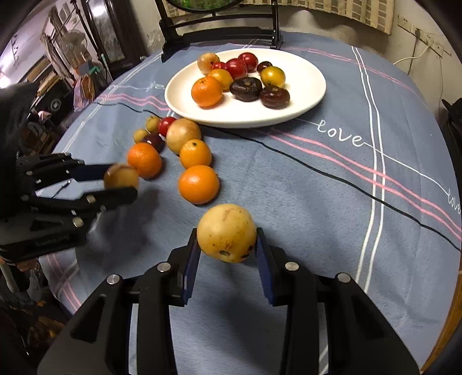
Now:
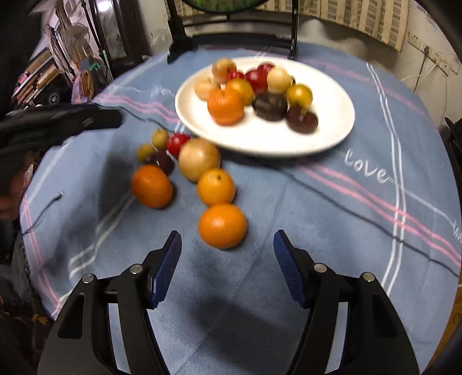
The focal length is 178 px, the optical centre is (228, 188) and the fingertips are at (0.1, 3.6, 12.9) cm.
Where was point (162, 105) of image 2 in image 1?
[156, 98]
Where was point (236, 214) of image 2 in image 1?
[209, 173]
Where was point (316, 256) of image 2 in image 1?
[284, 210]
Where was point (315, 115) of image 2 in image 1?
[286, 91]
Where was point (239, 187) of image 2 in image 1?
[216, 155]
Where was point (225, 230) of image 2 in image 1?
[200, 186]
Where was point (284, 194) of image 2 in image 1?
[255, 158]
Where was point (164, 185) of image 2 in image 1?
[153, 156]
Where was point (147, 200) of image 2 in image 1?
[139, 170]
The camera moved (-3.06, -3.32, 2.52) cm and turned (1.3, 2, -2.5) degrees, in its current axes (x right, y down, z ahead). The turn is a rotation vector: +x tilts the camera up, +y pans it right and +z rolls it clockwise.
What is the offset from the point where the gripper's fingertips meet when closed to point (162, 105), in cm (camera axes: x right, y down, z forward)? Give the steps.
In image 1: (156, 98)
Lens distortion: too large to triangulate
Estimated depth ~ 26.1 cm
Right of the camera ~ -11.1 cm
Down from the camera ~ -14.0 cm
From the fingertips = (right, down, depth) - fingertips = (-11.1, -14.0, 26.1) - (0.1, 3.6, 12.9) = (-11.2, -17.6, 13.2) cm
Between the fingers? no
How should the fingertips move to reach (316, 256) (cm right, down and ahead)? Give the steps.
In image 1: (284, 210)
Lens distortion: too large to triangulate
Estimated depth ~ 13.6 cm
Right of the camera ~ 7.8 cm
Down from the camera ~ 6.0 cm
From the fingertips = (right, down, depth) - fingertips = (7.8, 6.0, 13.6) - (0.1, 3.6, 12.9) = (7.7, 2.4, 0.7) cm
Between the fingers? no
